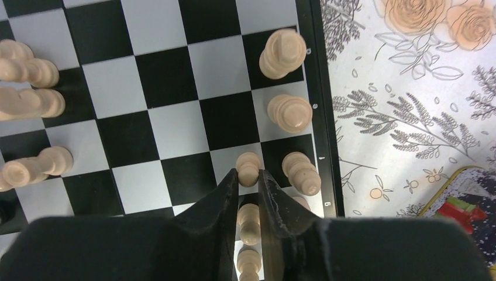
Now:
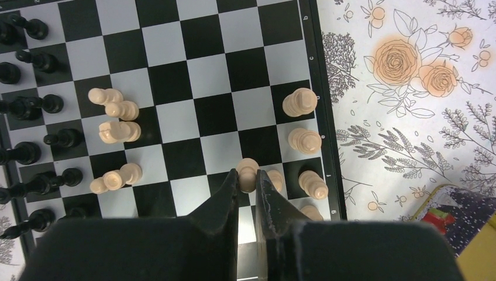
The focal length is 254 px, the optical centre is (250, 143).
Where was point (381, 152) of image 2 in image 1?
[389, 126]
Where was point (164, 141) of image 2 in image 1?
[98, 116]
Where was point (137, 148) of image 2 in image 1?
[62, 127]
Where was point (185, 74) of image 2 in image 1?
[120, 20]
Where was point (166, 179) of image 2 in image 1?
[106, 167]
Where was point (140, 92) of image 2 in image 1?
[57, 46]
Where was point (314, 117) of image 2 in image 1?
[303, 79]
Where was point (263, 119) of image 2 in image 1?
[233, 82]
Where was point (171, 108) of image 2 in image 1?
[105, 69]
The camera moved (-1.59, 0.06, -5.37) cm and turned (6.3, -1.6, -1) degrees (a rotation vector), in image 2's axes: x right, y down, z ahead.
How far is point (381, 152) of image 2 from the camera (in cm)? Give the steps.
Match in image 1: (389, 126)
Lens distortion: small
Without the rotation = (389, 126) rotated by (-6.3, 1.6, 1) degrees = (398, 156)
Shift in x = 398 − 381 = 17 px
Pixels from centre = 398 − 250 = 148 px
Depth = (focal length × move right − pixels from centre × move ahead) ÷ shift = (254 × (-1.59) − 148 × (-5.37)) ÷ 17 = (-403.86 − (-794.76)) ÷ 17 = 390.9 ÷ 17 = 23.0 cm
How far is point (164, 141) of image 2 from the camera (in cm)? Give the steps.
Match in image 1: (98, 116)
Lens distortion: small
Without the rotation = (98, 116) rotated by (-6.3, 1.6, 1) degrees = (109, 142)
Shift in x = 109 − 164 = -55 px
Pixels from centre = 109 − 250 = -141 px
Depth = (focal length × move right − pixels from centre × move ahead) ÷ shift = (254 × (-1.59) − (-141) × (-5.37)) ÷ (-55) = (-403.86 − 757.17) ÷ (-55) = -1161.03 ÷ (-55) = 21.1 cm
